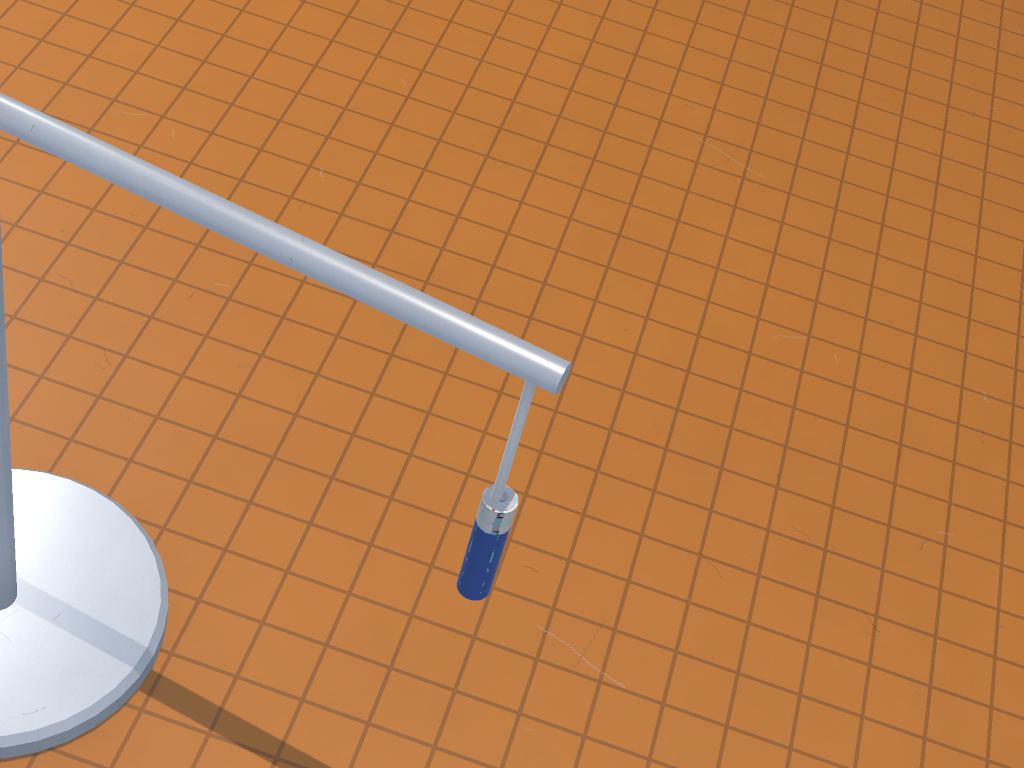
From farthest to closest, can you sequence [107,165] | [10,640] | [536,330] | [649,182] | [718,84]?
[718,84] → [649,182] → [536,330] → [10,640] → [107,165]

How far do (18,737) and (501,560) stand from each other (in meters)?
0.215

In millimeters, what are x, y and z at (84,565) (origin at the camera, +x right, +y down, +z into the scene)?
(-170, 72, 642)

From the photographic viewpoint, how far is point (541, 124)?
915mm

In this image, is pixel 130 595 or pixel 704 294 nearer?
pixel 130 595

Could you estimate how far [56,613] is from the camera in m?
0.625

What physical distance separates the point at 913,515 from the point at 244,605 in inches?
12.57

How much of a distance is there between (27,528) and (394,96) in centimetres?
36.2

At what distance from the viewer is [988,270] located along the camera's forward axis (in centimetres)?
90.5

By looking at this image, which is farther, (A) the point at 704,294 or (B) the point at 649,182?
(B) the point at 649,182

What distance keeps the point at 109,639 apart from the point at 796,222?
1.507ft

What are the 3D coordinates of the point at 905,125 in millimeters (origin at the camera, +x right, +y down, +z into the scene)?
(240, -157, 985)

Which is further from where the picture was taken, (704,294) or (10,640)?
(704,294)

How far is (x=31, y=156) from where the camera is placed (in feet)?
2.676

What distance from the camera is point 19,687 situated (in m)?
0.601

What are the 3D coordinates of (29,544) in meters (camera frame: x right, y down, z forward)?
(-0.192, 0.064, 0.644)

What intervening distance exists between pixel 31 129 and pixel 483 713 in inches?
12.28

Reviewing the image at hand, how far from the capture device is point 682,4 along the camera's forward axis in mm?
1028

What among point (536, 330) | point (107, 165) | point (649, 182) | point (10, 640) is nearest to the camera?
point (107, 165)

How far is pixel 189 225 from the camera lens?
80.4 centimetres

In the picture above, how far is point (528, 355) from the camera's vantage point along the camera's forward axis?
1.365 feet

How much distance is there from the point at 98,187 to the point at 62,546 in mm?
233

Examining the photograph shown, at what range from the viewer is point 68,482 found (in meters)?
0.668
